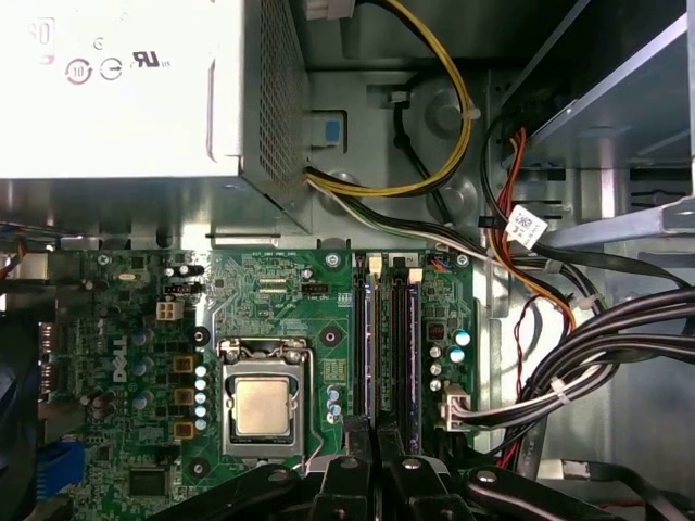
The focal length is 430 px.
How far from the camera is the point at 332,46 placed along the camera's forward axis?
0.737 feet

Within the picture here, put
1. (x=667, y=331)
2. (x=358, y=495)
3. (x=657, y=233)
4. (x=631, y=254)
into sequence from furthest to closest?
(x=631, y=254) → (x=667, y=331) → (x=657, y=233) → (x=358, y=495)

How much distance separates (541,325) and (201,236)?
0.20 metres

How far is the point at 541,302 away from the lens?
254 millimetres

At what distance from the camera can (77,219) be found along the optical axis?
0.607ft

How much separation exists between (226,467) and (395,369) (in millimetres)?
110

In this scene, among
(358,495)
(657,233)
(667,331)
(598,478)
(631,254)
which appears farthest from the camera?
(631,254)

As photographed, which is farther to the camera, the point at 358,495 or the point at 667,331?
the point at 667,331

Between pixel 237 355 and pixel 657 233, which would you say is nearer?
pixel 657 233

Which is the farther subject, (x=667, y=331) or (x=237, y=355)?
(x=237, y=355)

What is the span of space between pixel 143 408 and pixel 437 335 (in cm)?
17.0

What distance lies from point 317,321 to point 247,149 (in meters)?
0.15

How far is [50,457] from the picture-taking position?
22.6 centimetres

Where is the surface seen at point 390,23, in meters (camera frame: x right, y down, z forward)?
(0.021, -0.112, 0.199)

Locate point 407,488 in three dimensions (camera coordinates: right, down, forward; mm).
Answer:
(14, 50, 95)

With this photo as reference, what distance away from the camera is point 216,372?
24.1cm

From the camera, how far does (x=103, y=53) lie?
4.14 inches

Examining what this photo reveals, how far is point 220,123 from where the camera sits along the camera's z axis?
104 millimetres

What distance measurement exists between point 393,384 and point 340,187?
0.359 feet

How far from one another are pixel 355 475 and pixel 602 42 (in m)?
0.16

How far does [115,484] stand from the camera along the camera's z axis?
0.24 m

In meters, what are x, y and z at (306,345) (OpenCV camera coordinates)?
(-0.022, 0.045, 0.242)

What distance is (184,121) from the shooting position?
0.342ft
